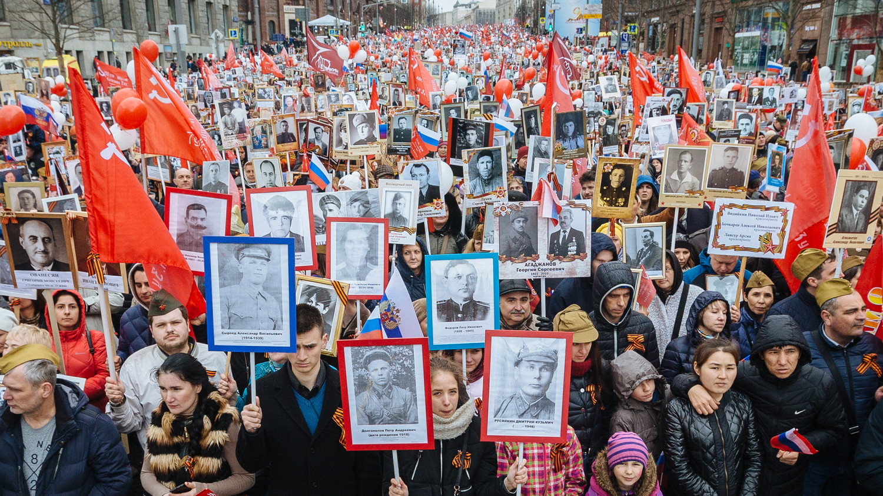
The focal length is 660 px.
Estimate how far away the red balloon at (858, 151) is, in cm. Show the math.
Edge pixels: (857, 137), (854, 169)
Actual size ≈ 38.2 cm
Size in the image = √((857 − 854)² + (169 − 137)²) = 32 px
Distance = focal length × actual size ÷ size in the image = 660 × 38.2 ÷ 32 = 787.9 cm
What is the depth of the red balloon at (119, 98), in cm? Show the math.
Edge pixels: (112, 114), (137, 93)
Actual size ≈ 36.1 cm
Size in the image = √((137 − 112)² + (114 − 93)²) = 33 px
Distance = focal length × actual size ÷ size in the image = 660 × 36.1 ÷ 33 = 722.0 cm
